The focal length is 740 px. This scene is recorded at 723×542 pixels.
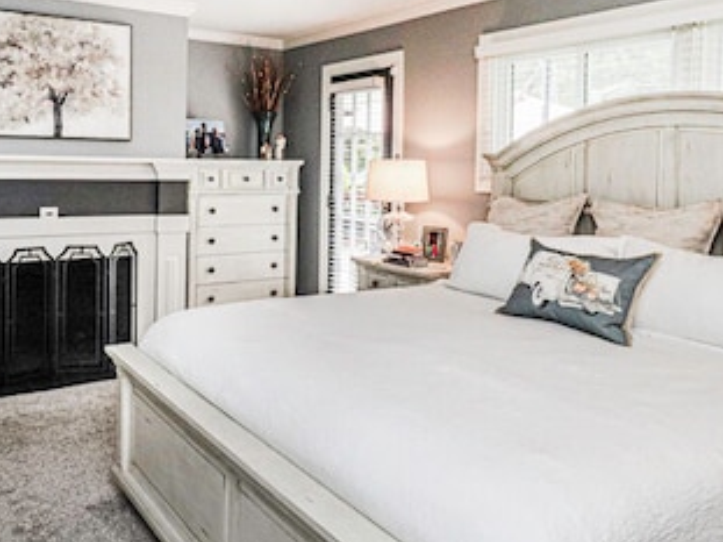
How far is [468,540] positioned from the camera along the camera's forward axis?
1457 mm

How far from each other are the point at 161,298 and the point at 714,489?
397 cm

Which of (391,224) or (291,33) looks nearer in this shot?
(391,224)

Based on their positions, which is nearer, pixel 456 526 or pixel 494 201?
pixel 456 526

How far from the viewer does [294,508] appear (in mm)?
1737

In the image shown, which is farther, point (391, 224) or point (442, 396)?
point (391, 224)

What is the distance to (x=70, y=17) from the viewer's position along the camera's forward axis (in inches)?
175

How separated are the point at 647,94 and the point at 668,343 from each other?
137 cm

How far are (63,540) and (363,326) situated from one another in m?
1.28

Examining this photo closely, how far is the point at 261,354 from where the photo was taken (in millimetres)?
2342

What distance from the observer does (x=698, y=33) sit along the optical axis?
134 inches

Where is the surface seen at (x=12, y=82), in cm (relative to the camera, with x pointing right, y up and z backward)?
(-213, 115, -426)

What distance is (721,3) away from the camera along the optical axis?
3281mm

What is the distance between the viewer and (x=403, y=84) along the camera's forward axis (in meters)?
4.94

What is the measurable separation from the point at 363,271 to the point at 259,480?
288 cm

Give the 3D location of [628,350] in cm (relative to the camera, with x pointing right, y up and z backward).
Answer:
(87, -25, -255)

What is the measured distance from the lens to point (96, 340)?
4684 millimetres

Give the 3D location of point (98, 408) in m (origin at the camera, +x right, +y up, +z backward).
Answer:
(-1.41, -0.73, -3.93)

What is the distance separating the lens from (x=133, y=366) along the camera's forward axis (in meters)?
2.72

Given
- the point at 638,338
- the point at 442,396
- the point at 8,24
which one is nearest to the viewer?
the point at 442,396

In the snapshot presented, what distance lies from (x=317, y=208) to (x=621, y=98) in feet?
9.02

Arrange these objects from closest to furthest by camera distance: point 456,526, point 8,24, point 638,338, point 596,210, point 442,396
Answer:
point 456,526
point 442,396
point 638,338
point 596,210
point 8,24

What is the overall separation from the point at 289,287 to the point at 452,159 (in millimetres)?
1811
